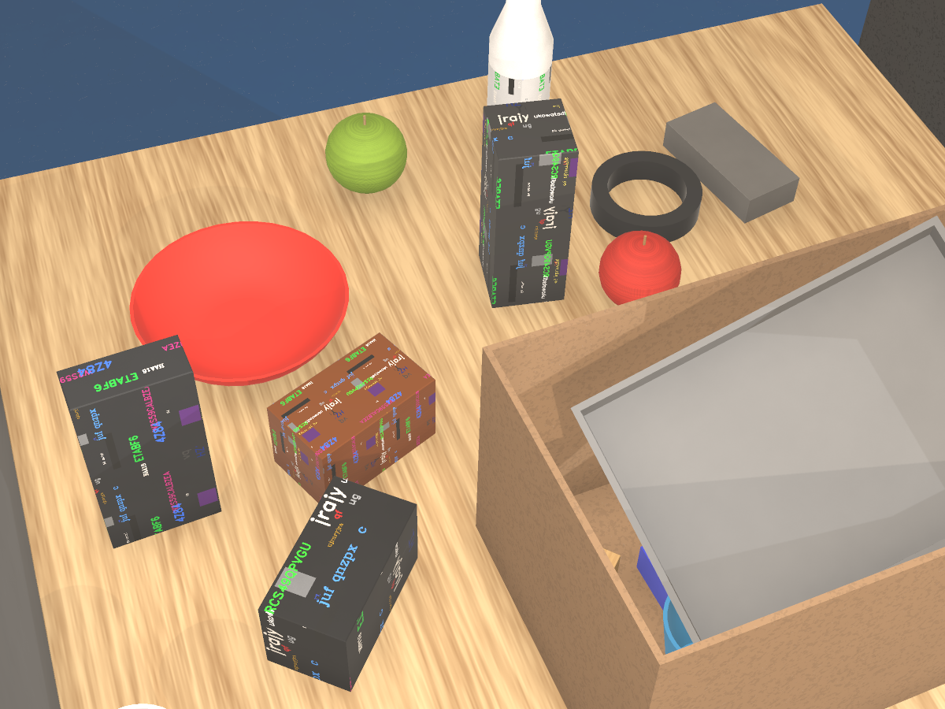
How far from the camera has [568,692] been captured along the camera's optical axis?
1022 millimetres

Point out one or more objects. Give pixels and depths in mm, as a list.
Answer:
- box (526, 201): 1198 mm

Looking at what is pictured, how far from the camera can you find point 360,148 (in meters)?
1.334

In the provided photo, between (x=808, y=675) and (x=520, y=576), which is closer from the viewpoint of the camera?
(x=808, y=675)

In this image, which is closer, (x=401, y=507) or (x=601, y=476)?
(x=401, y=507)

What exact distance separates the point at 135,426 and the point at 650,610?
0.411 m

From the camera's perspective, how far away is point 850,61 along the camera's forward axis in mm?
1537

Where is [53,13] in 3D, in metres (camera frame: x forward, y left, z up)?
(2.782, 0.819, 0.665)

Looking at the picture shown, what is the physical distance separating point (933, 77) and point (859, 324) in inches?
26.74

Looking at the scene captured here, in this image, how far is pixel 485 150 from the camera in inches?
47.96

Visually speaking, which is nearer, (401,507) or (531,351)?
(531,351)

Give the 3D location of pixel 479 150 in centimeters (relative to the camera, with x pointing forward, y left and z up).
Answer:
(143.2, -0.7, 20.5)

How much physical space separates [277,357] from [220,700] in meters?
0.325

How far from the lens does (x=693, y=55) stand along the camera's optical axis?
1538mm

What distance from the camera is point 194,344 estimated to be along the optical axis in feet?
4.111

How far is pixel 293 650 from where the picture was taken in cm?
103.0

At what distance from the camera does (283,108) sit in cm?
261.2

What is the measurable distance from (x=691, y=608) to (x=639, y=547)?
15.2cm
